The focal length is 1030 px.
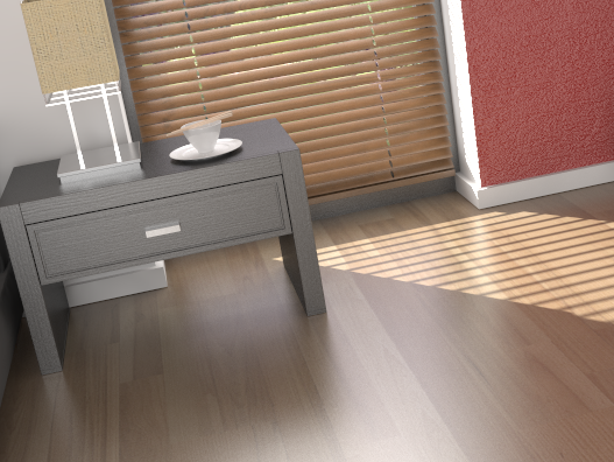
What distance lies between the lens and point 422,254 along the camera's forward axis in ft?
9.34

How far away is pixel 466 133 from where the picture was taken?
317cm

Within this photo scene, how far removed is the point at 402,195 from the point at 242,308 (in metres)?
0.85

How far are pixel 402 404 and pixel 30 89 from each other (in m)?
1.34

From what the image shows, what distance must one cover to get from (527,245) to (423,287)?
0.36 m

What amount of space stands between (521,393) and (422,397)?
0.65ft

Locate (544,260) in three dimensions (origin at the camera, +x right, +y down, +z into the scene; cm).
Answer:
(62, 8, 266)

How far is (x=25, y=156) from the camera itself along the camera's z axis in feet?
9.13

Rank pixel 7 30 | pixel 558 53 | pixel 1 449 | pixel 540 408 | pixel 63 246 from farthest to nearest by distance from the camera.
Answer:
1. pixel 558 53
2. pixel 7 30
3. pixel 63 246
4. pixel 1 449
5. pixel 540 408

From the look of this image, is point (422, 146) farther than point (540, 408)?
Yes

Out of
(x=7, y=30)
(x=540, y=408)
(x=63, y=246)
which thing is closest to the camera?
(x=540, y=408)

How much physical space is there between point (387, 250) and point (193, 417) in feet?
3.12

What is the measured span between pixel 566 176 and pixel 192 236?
1285 mm

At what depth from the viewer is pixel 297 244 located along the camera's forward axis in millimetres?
2512

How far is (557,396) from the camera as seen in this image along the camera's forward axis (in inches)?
78.6

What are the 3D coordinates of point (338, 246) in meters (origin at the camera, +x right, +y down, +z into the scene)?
(0.09, 0.05, 3.02)

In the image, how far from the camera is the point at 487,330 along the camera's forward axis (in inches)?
91.5

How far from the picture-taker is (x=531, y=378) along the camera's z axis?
6.82 feet

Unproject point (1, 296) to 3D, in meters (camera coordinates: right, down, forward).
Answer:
(-0.73, 0.16, 2.52)

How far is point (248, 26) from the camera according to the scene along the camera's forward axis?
3.07 meters

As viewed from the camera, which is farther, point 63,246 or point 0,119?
point 0,119

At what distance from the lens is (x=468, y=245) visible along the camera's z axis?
9.38ft

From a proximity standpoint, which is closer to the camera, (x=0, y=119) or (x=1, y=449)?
(x=1, y=449)
